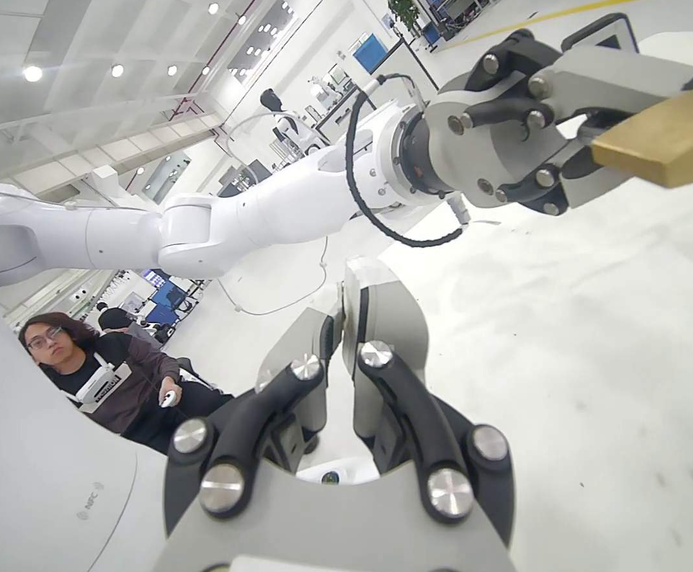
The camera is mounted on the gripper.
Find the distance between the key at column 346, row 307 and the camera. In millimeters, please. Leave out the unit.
110

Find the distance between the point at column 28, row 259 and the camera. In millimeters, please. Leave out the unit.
386

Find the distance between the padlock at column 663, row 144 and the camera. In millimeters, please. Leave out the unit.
80

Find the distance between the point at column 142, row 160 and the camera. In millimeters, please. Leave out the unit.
5043

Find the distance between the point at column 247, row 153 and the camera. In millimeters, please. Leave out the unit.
5714

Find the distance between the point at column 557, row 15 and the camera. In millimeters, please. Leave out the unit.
2992

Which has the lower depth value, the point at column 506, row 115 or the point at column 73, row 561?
point at column 506, row 115

